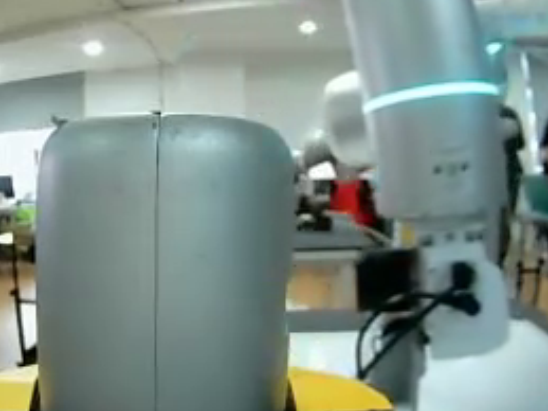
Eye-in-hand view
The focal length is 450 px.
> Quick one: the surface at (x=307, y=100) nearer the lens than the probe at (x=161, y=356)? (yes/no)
no
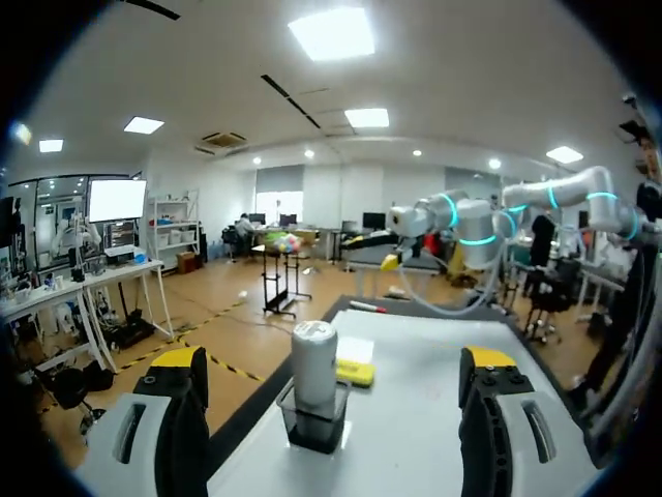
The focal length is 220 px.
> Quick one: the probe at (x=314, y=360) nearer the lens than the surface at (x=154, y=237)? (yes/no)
yes
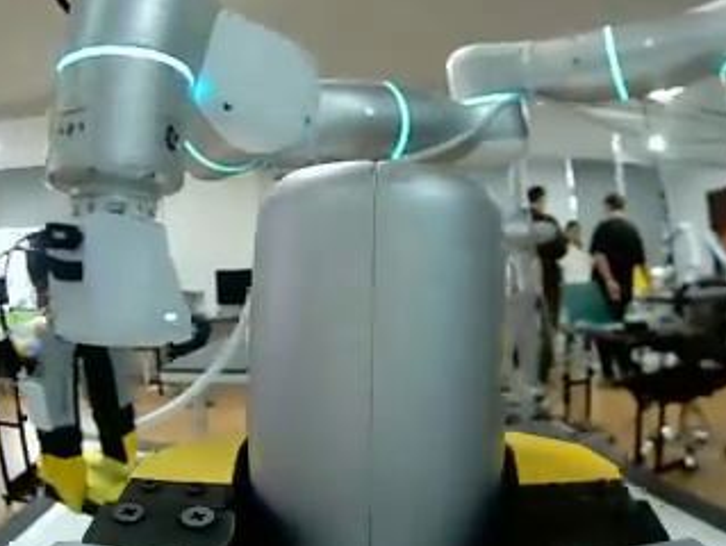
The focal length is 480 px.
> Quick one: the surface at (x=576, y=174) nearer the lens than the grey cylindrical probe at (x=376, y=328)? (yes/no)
no
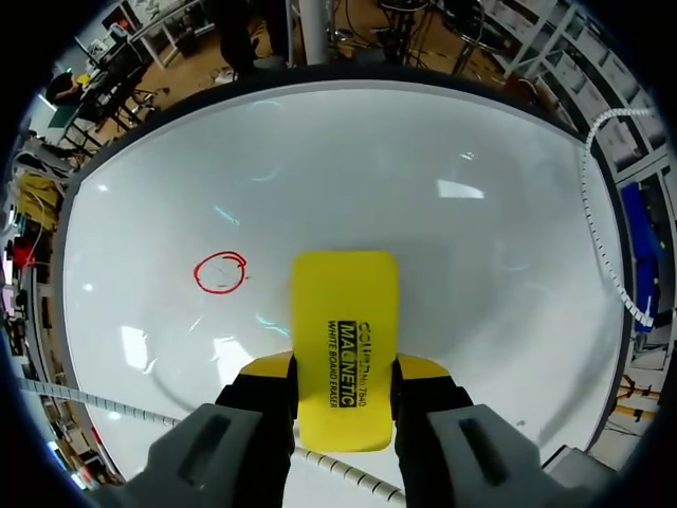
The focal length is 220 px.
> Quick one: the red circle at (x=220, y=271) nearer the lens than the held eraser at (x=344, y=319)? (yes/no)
no
